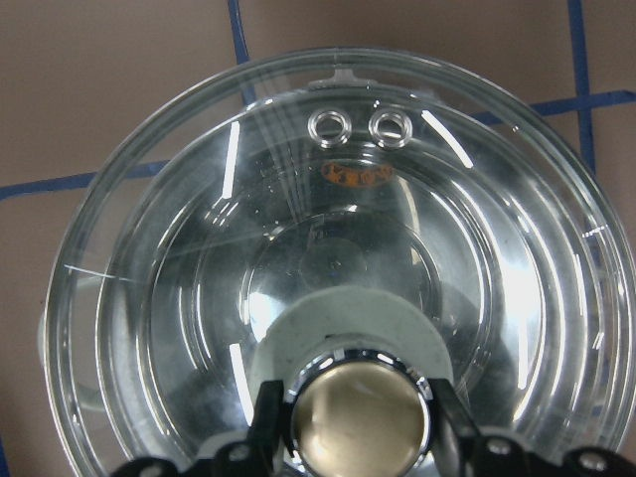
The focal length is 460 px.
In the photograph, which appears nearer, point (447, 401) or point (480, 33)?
point (447, 401)

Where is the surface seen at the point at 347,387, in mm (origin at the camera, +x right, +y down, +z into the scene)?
(8, 43, 135)

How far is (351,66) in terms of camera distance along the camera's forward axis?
19.7 cm

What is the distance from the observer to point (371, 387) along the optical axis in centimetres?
13.5

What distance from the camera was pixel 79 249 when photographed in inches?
7.55

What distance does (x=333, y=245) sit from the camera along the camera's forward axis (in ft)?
0.783

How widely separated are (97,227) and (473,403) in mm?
198

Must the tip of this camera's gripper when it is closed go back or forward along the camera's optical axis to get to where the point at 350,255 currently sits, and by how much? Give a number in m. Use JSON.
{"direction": "forward", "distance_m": 0.079}

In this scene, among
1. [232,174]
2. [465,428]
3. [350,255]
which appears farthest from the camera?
[350,255]

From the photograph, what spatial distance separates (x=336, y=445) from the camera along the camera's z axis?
134 millimetres

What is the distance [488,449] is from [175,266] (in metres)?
0.162

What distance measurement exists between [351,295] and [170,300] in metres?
0.104

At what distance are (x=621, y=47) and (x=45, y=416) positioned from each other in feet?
1.706

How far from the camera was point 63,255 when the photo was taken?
18.8cm

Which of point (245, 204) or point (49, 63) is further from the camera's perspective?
point (49, 63)

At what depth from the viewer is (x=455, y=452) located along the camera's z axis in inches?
4.78

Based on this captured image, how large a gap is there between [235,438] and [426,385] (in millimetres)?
58

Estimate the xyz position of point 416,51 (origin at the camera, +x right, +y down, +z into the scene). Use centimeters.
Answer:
(7.0, -13.6, 33.4)

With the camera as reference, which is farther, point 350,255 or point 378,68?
point 350,255

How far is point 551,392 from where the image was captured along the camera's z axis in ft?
0.699

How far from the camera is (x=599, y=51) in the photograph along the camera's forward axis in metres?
0.332

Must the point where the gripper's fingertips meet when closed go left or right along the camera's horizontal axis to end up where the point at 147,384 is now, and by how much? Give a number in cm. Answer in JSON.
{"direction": "left", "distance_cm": 9.2}

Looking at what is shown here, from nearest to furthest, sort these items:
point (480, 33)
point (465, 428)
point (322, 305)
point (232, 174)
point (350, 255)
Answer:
point (465, 428), point (322, 305), point (232, 174), point (350, 255), point (480, 33)

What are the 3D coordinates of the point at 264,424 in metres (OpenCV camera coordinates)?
(-0.015, 0.051, 0.126)

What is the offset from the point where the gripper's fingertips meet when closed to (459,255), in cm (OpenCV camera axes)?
(5.9, -4.9, 7.3)

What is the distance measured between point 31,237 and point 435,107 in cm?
31.4

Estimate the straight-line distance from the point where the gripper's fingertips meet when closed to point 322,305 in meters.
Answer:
0.036
